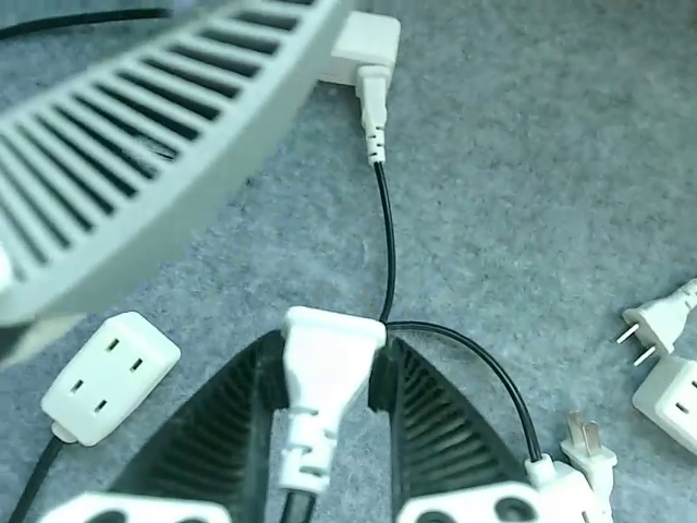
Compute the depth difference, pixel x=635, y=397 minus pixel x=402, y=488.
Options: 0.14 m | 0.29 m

0.14 m

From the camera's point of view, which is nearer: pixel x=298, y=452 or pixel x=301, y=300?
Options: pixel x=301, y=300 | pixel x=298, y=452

pixel x=298, y=452

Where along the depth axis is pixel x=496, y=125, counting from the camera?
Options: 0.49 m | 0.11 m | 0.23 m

0.23 m

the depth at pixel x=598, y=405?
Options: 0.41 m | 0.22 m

0.22 m

